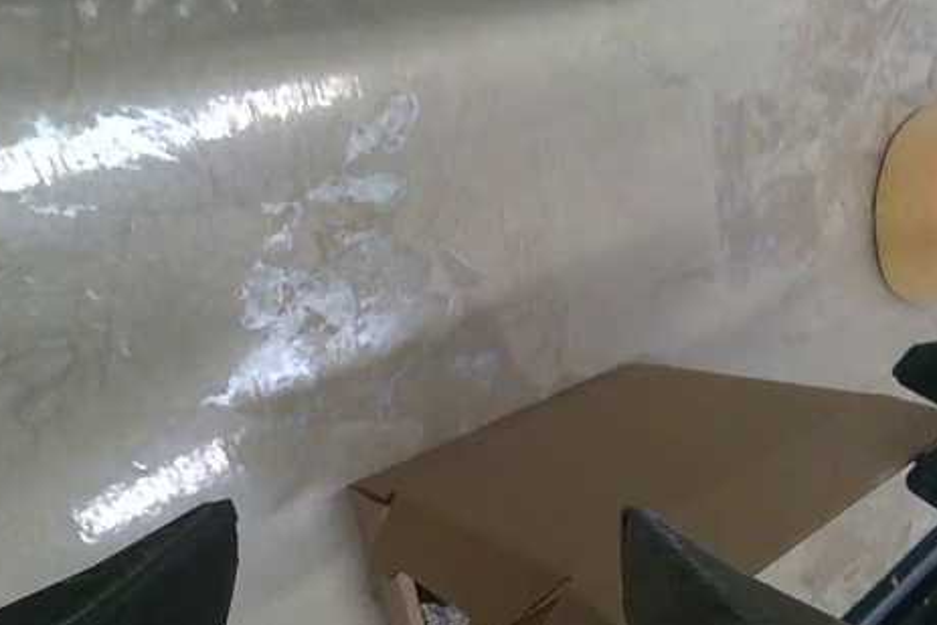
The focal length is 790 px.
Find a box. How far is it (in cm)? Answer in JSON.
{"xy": [498, 526], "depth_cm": 21.1}
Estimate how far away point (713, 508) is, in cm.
19.8
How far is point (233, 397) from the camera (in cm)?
23.6
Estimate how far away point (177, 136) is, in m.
0.217
